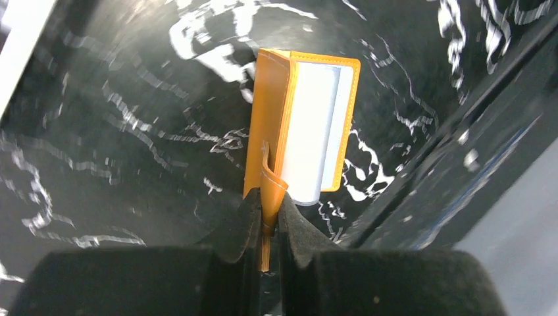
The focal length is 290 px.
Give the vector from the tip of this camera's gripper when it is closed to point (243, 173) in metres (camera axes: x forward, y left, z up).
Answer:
(0.061, 0.020, 0.008)

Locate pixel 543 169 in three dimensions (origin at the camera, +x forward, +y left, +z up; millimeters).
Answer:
(344, -330, -11)

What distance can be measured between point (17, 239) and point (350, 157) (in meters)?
0.237

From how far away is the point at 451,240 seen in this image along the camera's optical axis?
0.330 metres

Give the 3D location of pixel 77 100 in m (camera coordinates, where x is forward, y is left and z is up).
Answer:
(0.159, 0.110, 0.034)

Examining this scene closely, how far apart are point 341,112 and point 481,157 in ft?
0.670

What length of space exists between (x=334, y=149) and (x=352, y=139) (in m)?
0.037

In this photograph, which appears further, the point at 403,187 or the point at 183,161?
the point at 403,187

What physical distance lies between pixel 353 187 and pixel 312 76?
12.0 cm

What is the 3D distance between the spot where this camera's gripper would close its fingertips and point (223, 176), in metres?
0.066

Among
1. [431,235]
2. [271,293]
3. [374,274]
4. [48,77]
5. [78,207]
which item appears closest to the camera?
[374,274]

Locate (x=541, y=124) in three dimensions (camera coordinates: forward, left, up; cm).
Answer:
(31.2, -29.8, 4.0)

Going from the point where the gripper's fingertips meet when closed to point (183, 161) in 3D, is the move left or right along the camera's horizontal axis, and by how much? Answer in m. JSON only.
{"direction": "left", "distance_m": 0.059}

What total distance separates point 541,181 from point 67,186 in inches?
19.50

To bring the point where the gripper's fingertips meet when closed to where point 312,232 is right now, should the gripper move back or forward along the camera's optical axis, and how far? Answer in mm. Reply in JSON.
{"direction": "back", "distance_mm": 62}

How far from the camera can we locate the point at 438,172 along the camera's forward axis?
0.286 m

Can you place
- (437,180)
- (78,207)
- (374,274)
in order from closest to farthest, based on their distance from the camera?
(374,274) → (78,207) → (437,180)

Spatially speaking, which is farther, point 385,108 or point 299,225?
point 385,108

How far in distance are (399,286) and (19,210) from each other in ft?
0.708

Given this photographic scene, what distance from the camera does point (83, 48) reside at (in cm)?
15.1

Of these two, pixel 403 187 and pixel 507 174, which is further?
pixel 507 174

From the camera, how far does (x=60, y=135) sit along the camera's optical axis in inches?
6.36

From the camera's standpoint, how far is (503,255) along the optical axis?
0.386 meters

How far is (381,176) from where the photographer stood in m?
0.258

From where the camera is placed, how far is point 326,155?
197 millimetres

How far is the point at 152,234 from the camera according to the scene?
7.96 inches

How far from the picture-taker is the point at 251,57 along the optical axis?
0.601 ft
